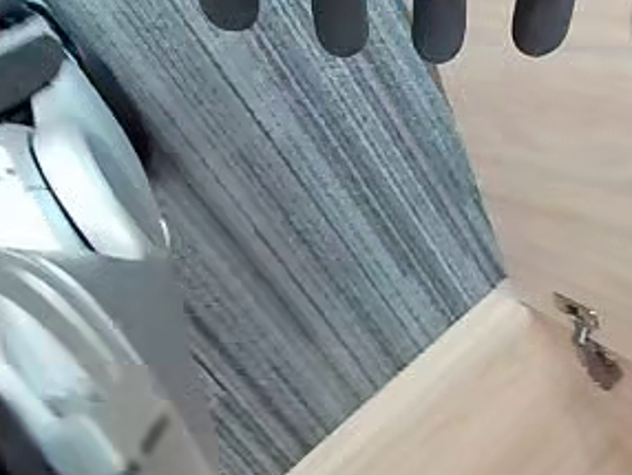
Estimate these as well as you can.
Seen from the camera, pixel (45,69) lies at a depth of 348 millimeters.
From the lens, pixel (359,102) is about 676 millimeters away.
From the viewpoint of this photo, pixel (376,71) is 674 millimeters away.
From the viewpoint of this photo, pixel (580,272) is 576 millimeters away.
